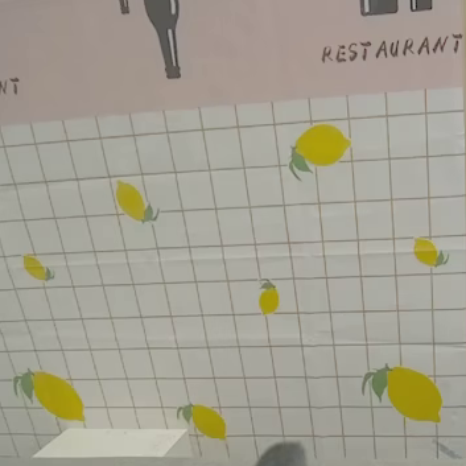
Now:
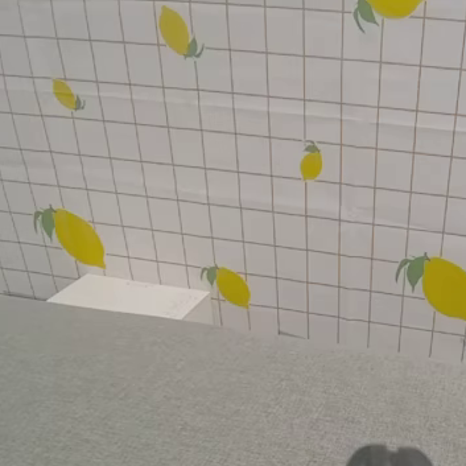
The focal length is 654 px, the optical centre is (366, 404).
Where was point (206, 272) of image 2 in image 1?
[182, 411]
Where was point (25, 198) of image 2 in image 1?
[4, 366]
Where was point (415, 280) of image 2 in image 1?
[380, 391]
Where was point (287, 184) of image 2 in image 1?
[248, 320]
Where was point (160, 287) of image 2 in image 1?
[139, 431]
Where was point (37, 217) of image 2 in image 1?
[17, 381]
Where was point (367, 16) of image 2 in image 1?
[301, 166]
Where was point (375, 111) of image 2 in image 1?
[321, 245]
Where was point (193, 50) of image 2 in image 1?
[149, 215]
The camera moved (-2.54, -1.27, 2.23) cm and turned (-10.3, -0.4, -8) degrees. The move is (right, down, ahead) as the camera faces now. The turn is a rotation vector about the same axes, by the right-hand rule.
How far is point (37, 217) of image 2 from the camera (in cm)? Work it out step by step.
Match in image 1: (17, 381)
Lens distortion: small
With the camera's turn undone = (17, 381) rotated by (10.3, 0.4, 8) degrees = (28, 212)
Disparity in x = 28 − 37 = -9 px, too small to triangulate
Depth ≈ 103.6 cm
